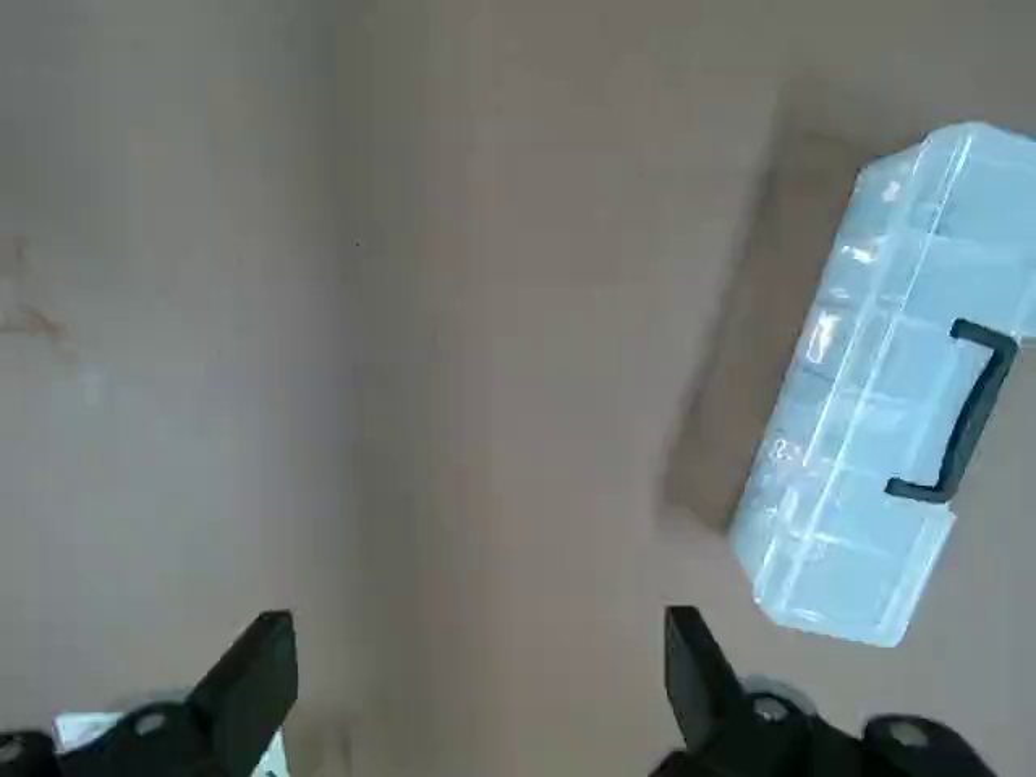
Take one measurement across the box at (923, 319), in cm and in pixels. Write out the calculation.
Real size ≈ 37.8 cm
Edge pixels: (810, 631), (993, 128)
Size in pixels = √((993 − 810)² + (631 − 128)²) = 535 px
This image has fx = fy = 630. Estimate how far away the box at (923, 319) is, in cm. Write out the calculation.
Distance from the camera = focal length × real size / size in pixels = 630 × 37.8 / 535 = 44.5 cm
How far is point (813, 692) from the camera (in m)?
0.606
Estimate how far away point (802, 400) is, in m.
0.494
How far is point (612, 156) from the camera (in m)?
0.501
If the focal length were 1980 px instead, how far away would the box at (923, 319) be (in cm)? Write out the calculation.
Distance from the camera = focal length × real size / size in pixels = 1980 × 37.8 / 535 = 139.9 cm
